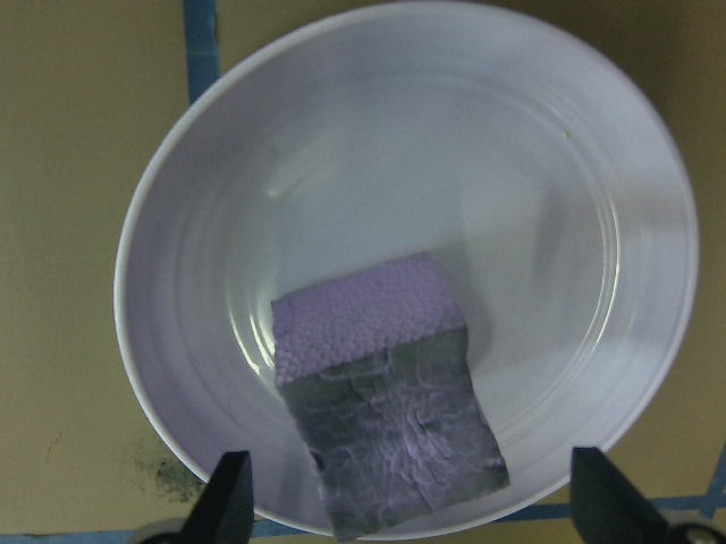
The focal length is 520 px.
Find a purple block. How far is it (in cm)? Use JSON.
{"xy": [387, 391], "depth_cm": 14.7}
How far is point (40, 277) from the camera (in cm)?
18.7
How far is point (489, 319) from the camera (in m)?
0.210
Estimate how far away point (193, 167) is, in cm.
16.1
